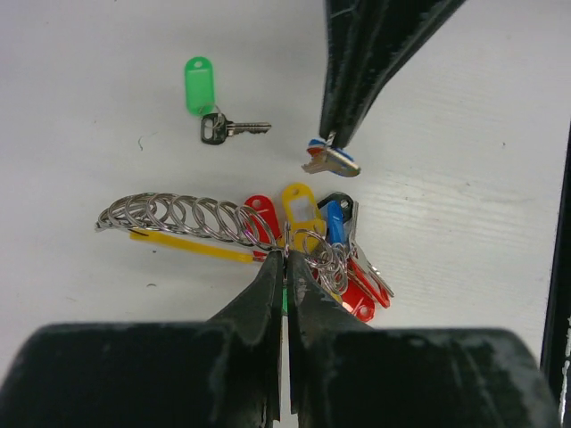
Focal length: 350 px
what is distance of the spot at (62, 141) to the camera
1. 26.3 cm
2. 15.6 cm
1. 26.3 cm
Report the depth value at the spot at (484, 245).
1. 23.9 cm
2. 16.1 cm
1. 23.9 cm
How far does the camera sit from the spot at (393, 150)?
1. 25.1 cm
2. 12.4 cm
1. 25.1 cm
